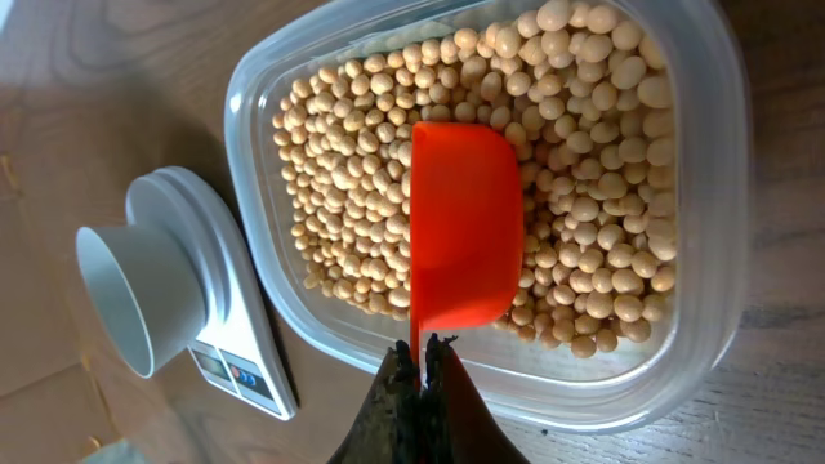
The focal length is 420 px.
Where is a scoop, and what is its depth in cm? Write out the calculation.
Position in the image: (465, 182)
Edge pixels: (466, 124), (466, 328)
Apparent span = 328 − 124 = 204 px
Physical span ≈ 5.4 cm
Depth = focal length × physical span ÷ apparent span = 420 × 5.4 ÷ 204 = 11.1 cm
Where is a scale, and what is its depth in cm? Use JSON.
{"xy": [175, 205], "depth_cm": 29.9}
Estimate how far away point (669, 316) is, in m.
0.096
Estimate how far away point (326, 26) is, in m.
0.120
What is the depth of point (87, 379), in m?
0.932
